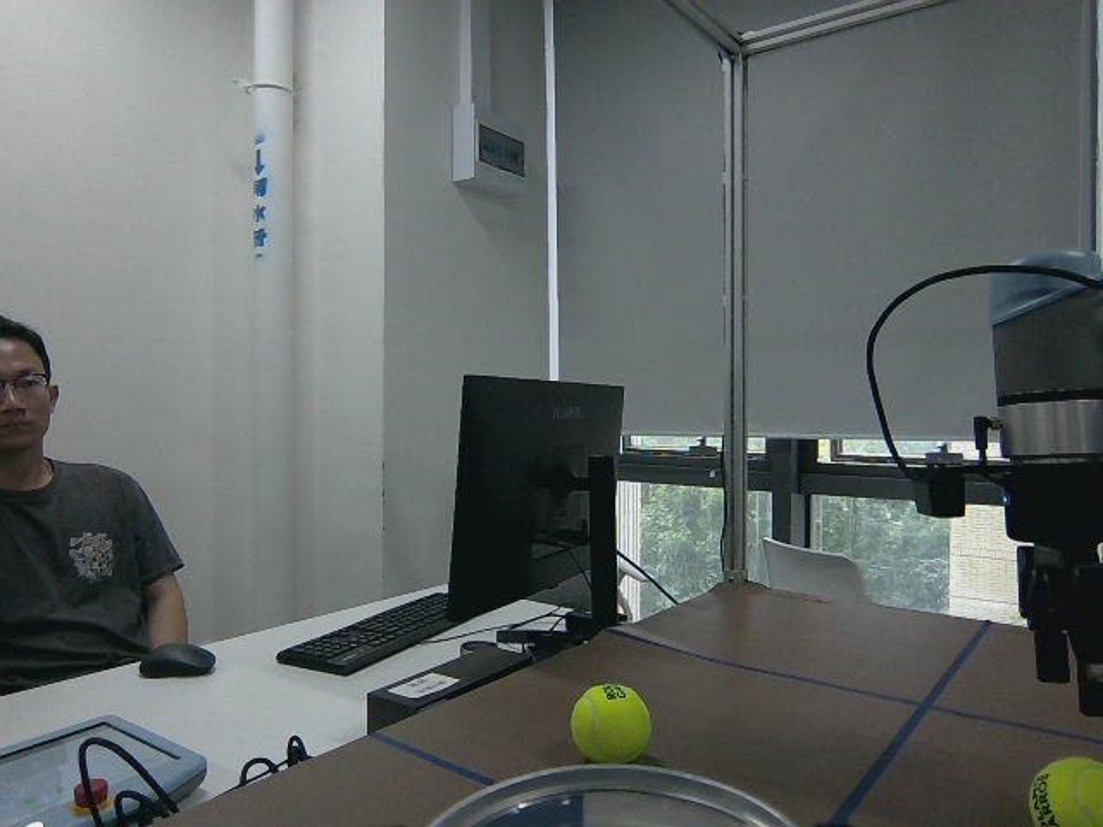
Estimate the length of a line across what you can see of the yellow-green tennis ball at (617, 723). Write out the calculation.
Real span ≈ 6.7 cm
Edge pixels: (571, 723), (650, 723)
Span in the image = 650 − 571 = 79 px
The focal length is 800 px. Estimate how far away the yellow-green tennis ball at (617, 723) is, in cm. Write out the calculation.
Depth = focal length × real span / span in the image = 800 × 6.7 / 79 = 67.8 cm
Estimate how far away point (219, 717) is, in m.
1.030
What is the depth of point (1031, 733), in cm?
75.1
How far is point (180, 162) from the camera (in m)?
2.555
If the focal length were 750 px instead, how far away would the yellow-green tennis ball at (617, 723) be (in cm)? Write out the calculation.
Depth = focal length × real span / span in the image = 750 × 6.7 / 79 = 63.6 cm
